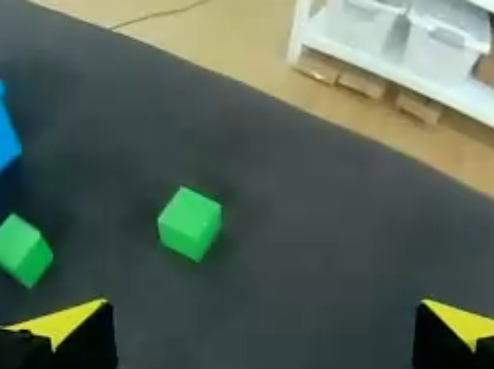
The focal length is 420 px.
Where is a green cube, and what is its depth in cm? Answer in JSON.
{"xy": [190, 223], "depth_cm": 24.8}
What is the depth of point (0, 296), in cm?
21.9
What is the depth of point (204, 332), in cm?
23.2
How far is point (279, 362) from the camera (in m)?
0.226
